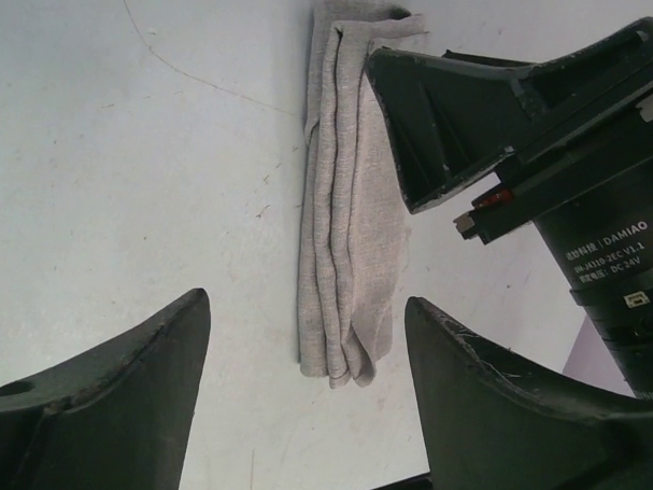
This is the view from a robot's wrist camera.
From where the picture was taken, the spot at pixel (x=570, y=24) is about 47.7 cm away.
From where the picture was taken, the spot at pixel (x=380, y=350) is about 36.9 cm away.
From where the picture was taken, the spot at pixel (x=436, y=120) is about 19.0 cm away.
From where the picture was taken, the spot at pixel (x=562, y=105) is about 14.4 cm away.
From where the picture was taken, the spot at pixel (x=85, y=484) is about 6.7 cm away.
